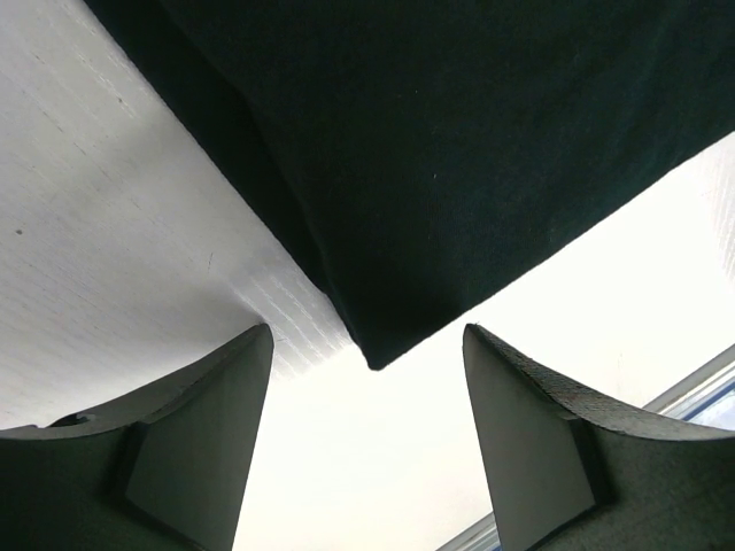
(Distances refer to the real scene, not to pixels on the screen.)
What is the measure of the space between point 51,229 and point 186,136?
37 millimetres

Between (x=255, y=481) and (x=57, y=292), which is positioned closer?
(x=57, y=292)

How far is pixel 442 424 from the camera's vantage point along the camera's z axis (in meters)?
0.230

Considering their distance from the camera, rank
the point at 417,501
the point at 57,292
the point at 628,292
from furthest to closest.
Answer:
the point at 417,501 > the point at 628,292 > the point at 57,292

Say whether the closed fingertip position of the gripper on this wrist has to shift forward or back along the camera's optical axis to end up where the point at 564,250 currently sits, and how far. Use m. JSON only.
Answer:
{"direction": "forward", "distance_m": 0.028}

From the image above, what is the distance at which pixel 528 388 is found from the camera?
9.0 centimetres

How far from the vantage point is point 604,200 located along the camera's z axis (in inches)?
5.83

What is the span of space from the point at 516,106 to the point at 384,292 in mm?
63

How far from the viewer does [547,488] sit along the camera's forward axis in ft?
0.260

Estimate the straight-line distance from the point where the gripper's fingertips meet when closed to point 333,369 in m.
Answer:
0.025

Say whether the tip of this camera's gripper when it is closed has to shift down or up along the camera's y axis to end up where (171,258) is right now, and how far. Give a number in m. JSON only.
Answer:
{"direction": "up", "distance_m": 0.025}

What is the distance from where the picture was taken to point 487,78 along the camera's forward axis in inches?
4.19

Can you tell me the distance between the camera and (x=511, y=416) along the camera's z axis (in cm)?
9.9

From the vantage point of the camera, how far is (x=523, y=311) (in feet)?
0.634

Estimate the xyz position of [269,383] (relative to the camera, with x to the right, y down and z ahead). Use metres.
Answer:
(-0.034, 0.034, 0.160)

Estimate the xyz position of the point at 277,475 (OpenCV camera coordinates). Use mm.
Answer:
(-39, 83, 199)

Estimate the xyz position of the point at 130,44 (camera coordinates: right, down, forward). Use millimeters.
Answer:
(-44, -46, 82)

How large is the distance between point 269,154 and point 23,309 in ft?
0.234

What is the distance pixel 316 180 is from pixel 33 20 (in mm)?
59

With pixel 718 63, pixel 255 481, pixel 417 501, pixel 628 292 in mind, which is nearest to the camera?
pixel 718 63

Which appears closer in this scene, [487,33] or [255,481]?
[487,33]

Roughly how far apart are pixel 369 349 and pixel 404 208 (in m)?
0.054

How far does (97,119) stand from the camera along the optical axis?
90 millimetres

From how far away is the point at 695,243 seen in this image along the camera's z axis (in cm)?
21.7

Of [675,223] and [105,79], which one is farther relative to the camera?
[675,223]

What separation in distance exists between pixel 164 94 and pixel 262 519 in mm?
199

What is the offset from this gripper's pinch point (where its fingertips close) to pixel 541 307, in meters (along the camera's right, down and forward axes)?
(0.080, -0.009, 0.047)
